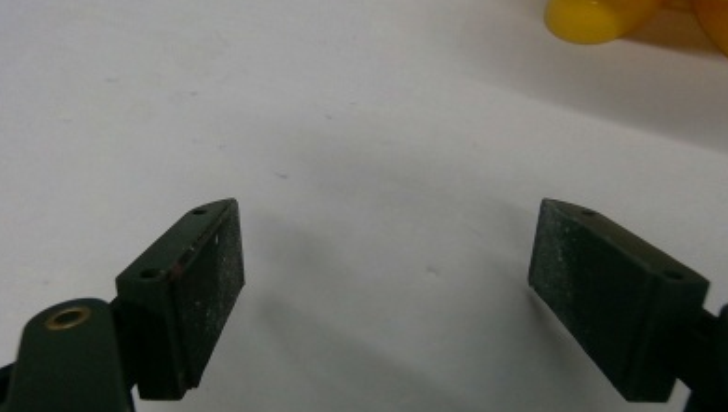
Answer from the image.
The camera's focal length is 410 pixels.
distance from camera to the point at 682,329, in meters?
~0.064 meters.

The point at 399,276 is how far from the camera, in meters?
~0.111 meters.

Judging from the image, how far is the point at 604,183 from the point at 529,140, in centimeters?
~2.5 centimeters.

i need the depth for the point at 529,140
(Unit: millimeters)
~130 millimeters.

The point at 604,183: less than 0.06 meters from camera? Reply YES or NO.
NO.

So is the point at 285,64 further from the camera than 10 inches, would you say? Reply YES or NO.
NO.

